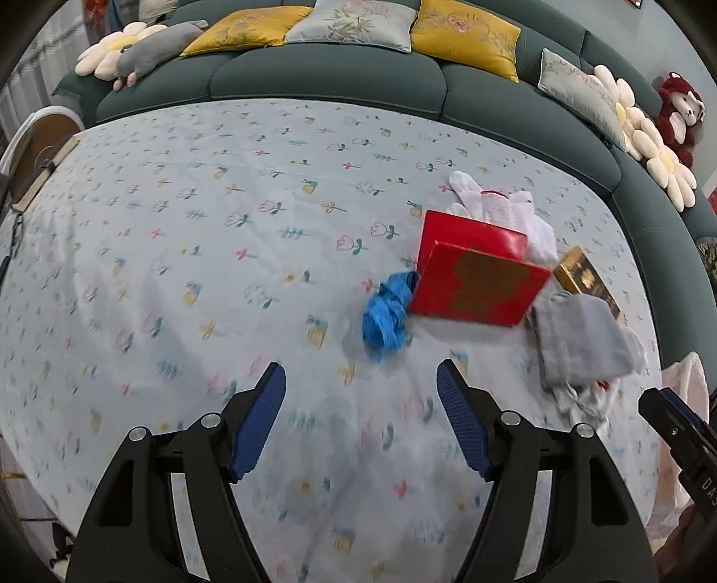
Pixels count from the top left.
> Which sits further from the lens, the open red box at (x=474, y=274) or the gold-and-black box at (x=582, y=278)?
gold-and-black box
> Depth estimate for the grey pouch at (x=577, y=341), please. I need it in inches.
6.3
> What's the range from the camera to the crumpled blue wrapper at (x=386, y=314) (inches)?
6.4
